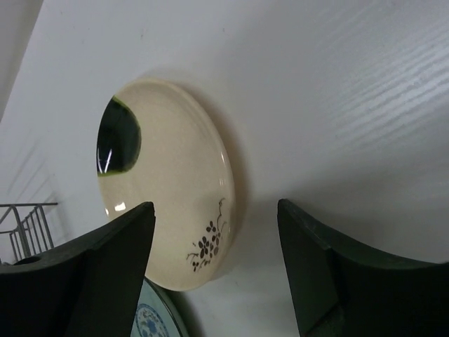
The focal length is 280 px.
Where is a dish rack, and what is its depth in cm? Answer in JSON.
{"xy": [30, 238], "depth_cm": 48.7}
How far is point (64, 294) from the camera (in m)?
0.066
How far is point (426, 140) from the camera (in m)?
0.108
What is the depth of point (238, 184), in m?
0.173
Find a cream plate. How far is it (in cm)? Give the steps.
Location: (179, 172)
Opposite edges: (139, 79), (193, 288)
Apparent span = √((193 - 139)² + (288 - 79)²) = 216 px
Actual span ≈ 15.2 cm
Distance = focal length · actual span / apparent span = 280 · 15.2 / 216 = 19.7 cm
